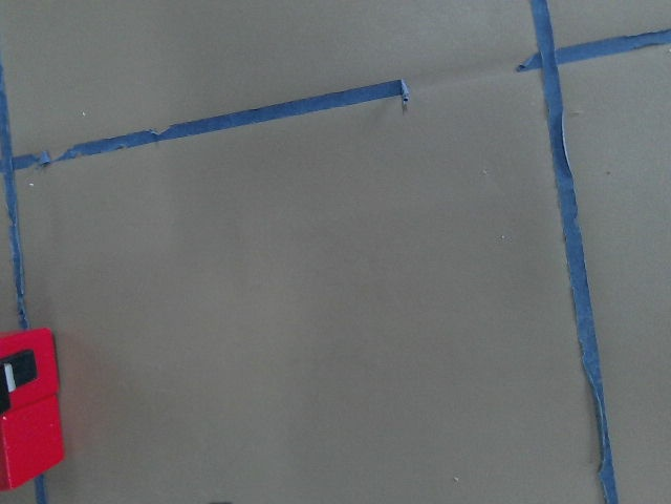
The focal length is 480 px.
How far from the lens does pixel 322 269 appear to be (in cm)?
32.8

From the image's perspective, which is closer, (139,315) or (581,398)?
(581,398)

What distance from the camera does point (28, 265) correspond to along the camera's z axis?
370 millimetres

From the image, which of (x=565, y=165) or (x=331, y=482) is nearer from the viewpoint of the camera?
(x=565, y=165)

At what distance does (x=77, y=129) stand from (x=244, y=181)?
14.0 cm

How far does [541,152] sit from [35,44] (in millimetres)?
380

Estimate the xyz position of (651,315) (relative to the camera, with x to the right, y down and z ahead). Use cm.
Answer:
(18.9, 3.9, 29.0)

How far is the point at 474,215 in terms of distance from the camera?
31.0cm

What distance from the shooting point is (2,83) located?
14.82 inches

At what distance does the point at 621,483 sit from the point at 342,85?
30.5cm

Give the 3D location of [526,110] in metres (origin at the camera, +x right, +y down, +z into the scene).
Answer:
(0.120, -0.088, 0.305)

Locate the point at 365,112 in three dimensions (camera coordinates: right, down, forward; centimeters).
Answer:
(1.9, -9.2, 32.4)

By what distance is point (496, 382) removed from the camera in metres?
0.306

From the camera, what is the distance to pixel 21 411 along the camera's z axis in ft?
1.074

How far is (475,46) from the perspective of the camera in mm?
312

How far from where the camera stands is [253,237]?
0.337m

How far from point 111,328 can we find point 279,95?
8.20 inches

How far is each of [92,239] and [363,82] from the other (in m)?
0.228

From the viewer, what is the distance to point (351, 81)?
1.070ft

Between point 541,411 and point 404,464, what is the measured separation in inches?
3.68

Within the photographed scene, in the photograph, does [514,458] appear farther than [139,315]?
No
